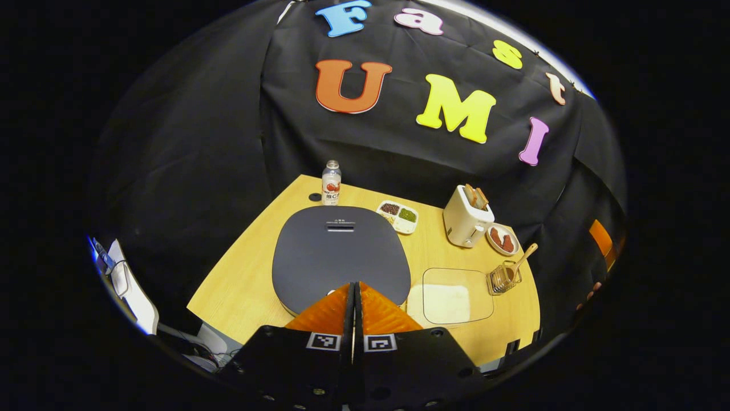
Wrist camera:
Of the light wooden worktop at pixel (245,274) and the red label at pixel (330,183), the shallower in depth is the light wooden worktop.
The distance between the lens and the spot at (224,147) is 0.544 m.
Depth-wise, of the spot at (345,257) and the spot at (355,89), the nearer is the spot at (345,257).
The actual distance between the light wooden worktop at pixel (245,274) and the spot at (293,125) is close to 0.669 m.
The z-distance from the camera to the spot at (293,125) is 0.672 m.
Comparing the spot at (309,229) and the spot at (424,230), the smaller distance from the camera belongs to the spot at (309,229).
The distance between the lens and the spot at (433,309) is 0.332 m.
